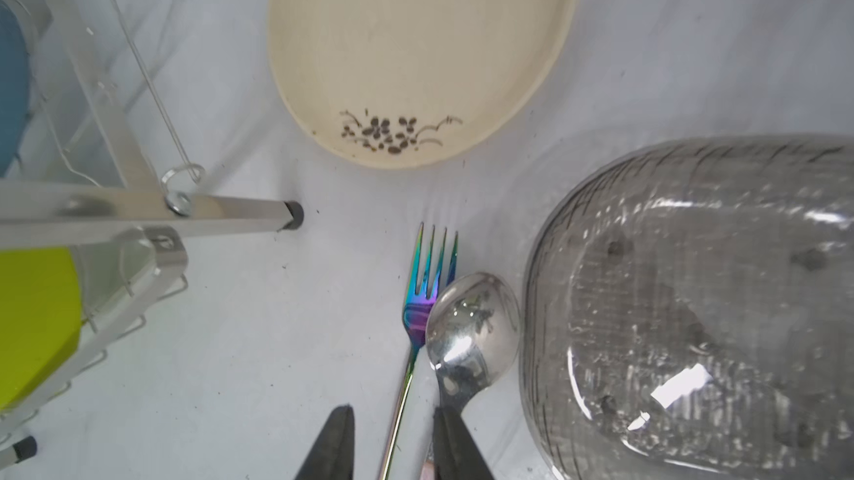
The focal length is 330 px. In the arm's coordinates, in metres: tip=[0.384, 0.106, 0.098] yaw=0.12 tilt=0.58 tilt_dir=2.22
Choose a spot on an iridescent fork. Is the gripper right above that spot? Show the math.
Iridescent fork: at (422, 291)
Spot straight below the gripper: (440, 357)
Gap right in the image ≈ -0.014 m
Gap up in the image ≈ 0.025 m
Image right, in the arm's axes = (cos(yaw), sin(yaw)) = (cos(0.12), sin(0.12)) = (0.993, 0.120)
Image up, in the arm's axes = (-sin(yaw), cos(yaw)) = (-0.120, 0.993)
Move = gap right × image right + gap up × image up = -0.014 × (0.993, 0.120) + 0.025 × (-0.120, 0.993) = (-0.017, 0.023) m
New position = tip + move = (0.384, 0.106) + (-0.017, 0.023) = (0.367, 0.129) m
Length of the move = √((-0.017)² + 0.023²) = 0.029 m
Lined up (within 0.02 m)? 0.029 ≥ 0.02, so no
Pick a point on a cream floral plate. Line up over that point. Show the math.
Cream floral plate: at (418, 34)
Spot straight below the gripper: (440, 357)
Gap right in the image ≈ -0.016 m
Gap up in the image ≈ 0.154 m
Image right, in the arm's axes = (cos(yaw), sin(yaw)) = (cos(0.12), sin(0.12)) = (0.993, 0.120)
Image up, in the arm's axes = (-sin(yaw), cos(yaw)) = (-0.120, 0.993)
Move = gap right × image right + gap up × image up = -0.016 × (0.993, 0.120) + 0.154 × (-0.120, 0.993) = (-0.034, 0.151) m
New position = tip + move = (0.384, 0.106) + (-0.034, 0.151) = (0.350, 0.257) m
Length of the move = √((-0.034)² + 0.151²) = 0.155 m
Lined up before the move (within 0.02 m)? 0.155 ≥ 0.02, so no
